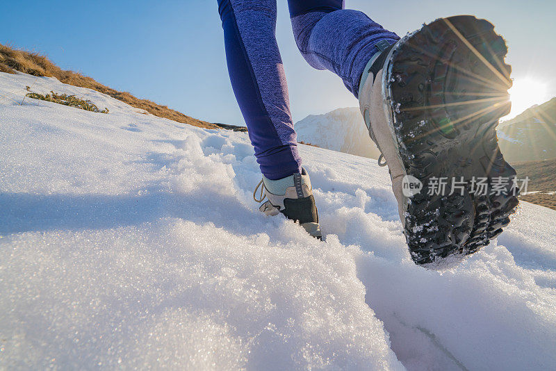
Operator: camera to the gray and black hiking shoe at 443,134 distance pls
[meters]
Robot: 0.318 meters
